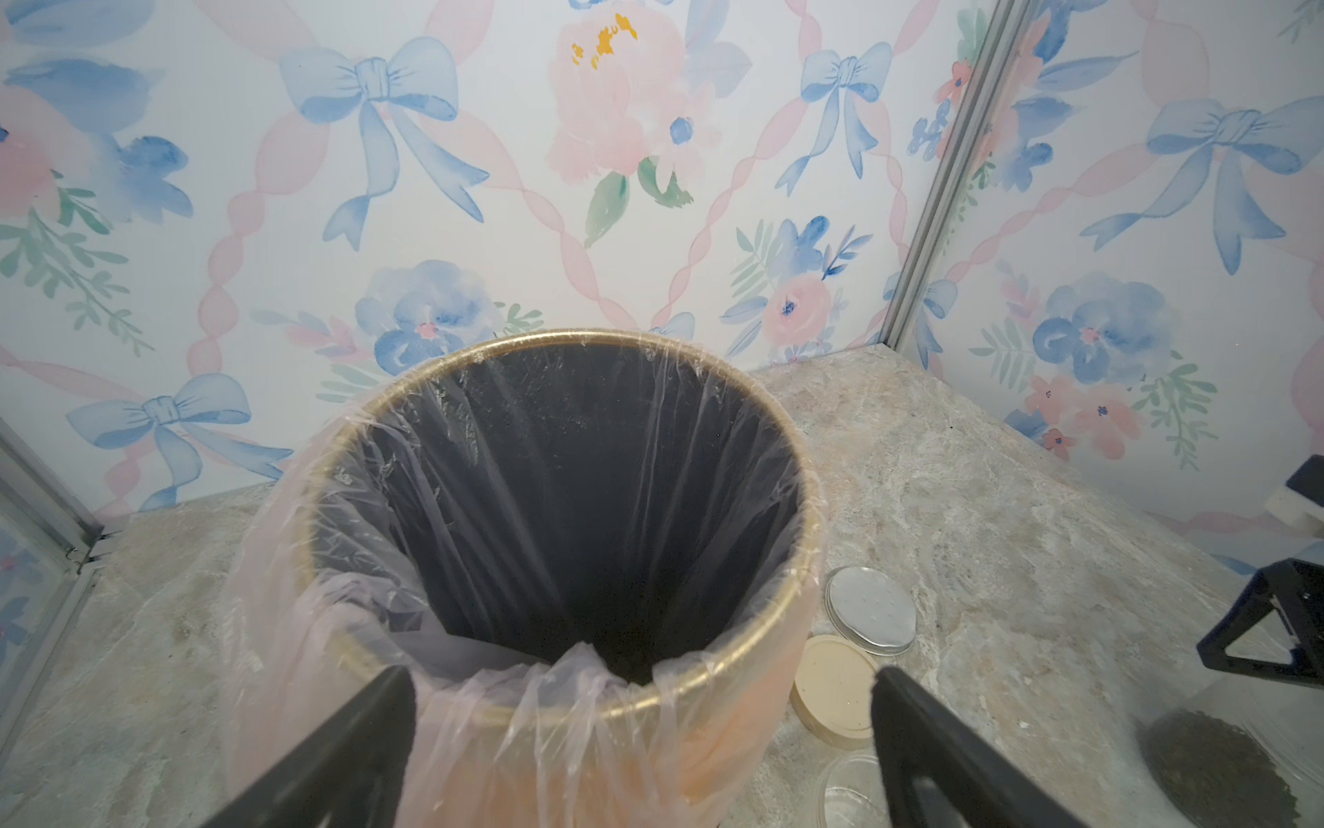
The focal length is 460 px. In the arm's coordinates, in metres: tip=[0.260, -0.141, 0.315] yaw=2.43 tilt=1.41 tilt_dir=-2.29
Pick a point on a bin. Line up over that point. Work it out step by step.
Bin: at (545, 530)
Going straight down, the gripper lands at: (643, 794)
Error right in the image ≈ -0.068 m
Error up in the image ≈ 0.170 m
Image right, in the arm's axes = (cos(yaw), sin(yaw)) = (cos(2.43), sin(2.43)) = (-0.757, 0.653)
Image up, in the arm's axes = (-sin(yaw), cos(yaw)) = (-0.653, -0.757)
Move = error right × image right + error up × image up = -0.068 × (-0.757, 0.653) + 0.170 × (-0.653, -0.757) = (-0.060, -0.173) m
Target = tip + move = (0.260, -0.141) + (-0.060, -0.173) = (0.200, -0.314) m
Distance to move = √((-0.060)² + (-0.173)²) = 0.183 m
Lined up before the move (within 0.02 m)? 0.183 ≥ 0.02, so no
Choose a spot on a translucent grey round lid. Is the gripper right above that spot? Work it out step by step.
Translucent grey round lid: at (866, 602)
Going straight down, the gripper lands at: (643, 794)
Error right in the image ≈ 0.221 m
Error up in the image ≈ 0.218 m
Image right, in the arm's axes = (cos(yaw), sin(yaw)) = (cos(2.43), sin(2.43)) = (-0.757, 0.653)
Image up, in the arm's axes = (-sin(yaw), cos(yaw)) = (-0.653, -0.757)
Move = error right × image right + error up × image up = 0.221 × (-0.757, 0.653) + 0.218 × (-0.653, -0.757) = (-0.310, -0.021) m
Target = tip + move = (0.260, -0.141) + (-0.310, -0.021) = (-0.050, -0.162) m
Distance to move = √((-0.310)² + (-0.021)²) = 0.311 m
Lined up (within 0.02 m)? 0.311 ≥ 0.02, so no
